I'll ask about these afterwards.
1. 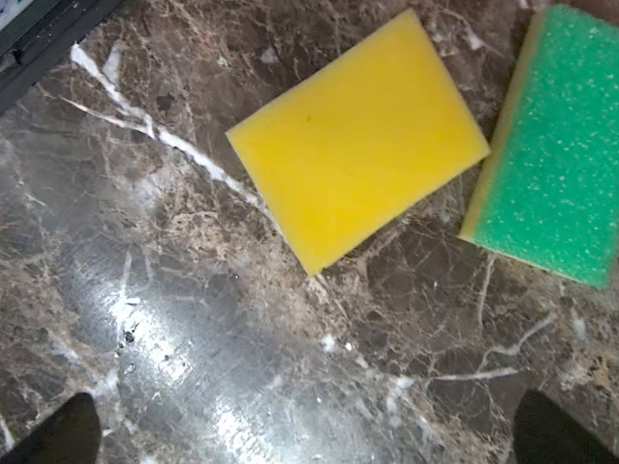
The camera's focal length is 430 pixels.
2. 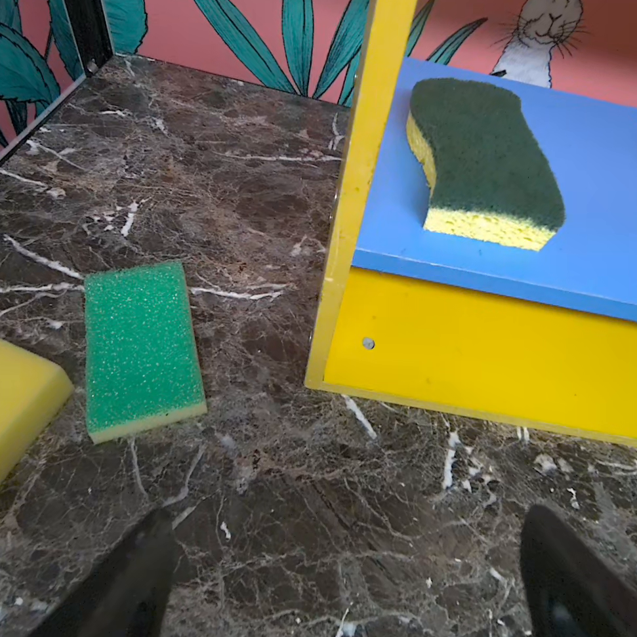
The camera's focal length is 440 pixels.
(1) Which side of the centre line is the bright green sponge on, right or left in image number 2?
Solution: left
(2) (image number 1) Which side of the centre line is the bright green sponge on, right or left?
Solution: right
